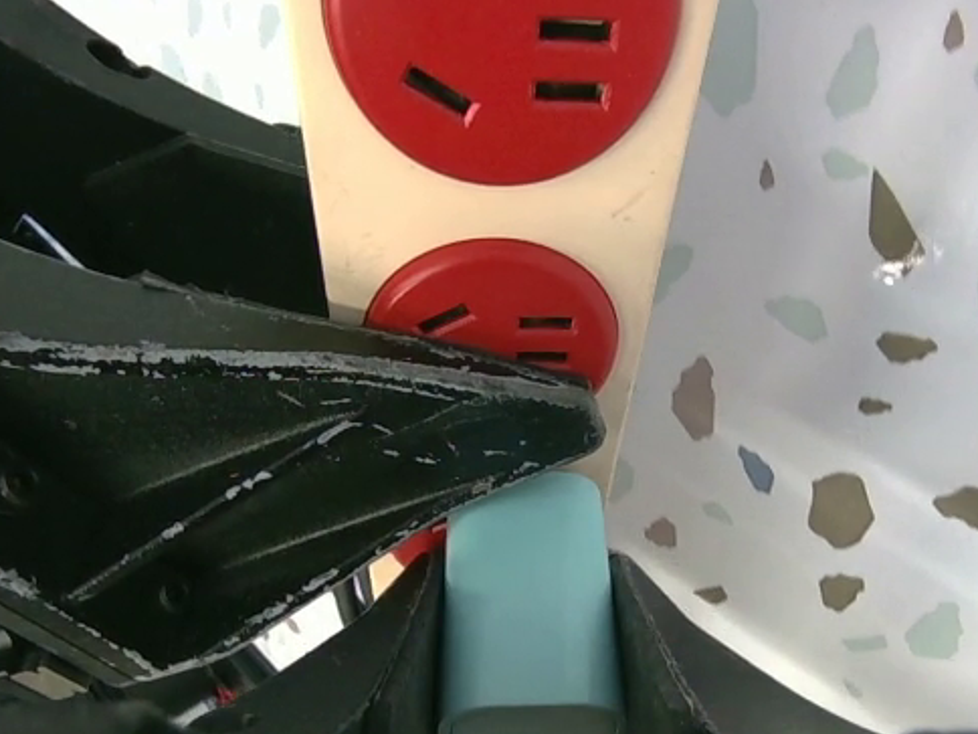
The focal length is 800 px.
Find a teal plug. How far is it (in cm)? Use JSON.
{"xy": [524, 617], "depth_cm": 11.2}
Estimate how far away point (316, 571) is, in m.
0.125
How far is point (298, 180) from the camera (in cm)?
12.4
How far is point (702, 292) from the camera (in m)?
0.174
